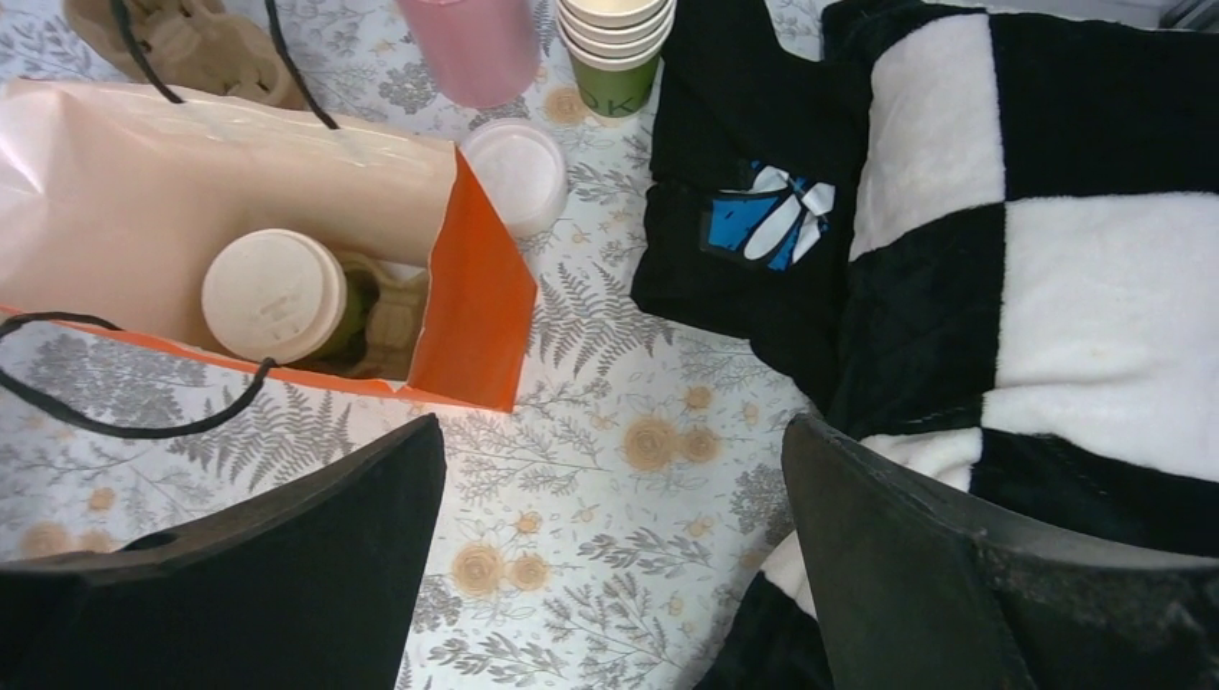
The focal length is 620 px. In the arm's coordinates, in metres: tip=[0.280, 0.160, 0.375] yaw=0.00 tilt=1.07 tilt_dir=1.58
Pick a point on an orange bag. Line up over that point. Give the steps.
Orange bag: at (141, 178)
Where the gripper would land: (626, 460)
Gap right in the image ≈ -0.271 m
Gap up in the image ≈ 0.152 m
Image right, in the arm's axes = (cos(yaw), sin(yaw)) = (cos(0.00), sin(0.00)) = (1.000, 0.000)
Image up, in the arm's axes = (-sin(yaw), cos(yaw)) = (0.000, 1.000)
Move = gap right × image right + gap up × image up = -0.271 × (1.000, 0.000) + 0.152 × (0.000, 1.000) = (-0.271, 0.152) m
Target = tip + move = (0.280, 0.160) + (-0.271, 0.152) = (0.009, 0.312) m
Length of the move = √((-0.271)² + 0.152²) = 0.311 m
Already lined up (within 0.02 m)? 0.311 ≥ 0.02, so no
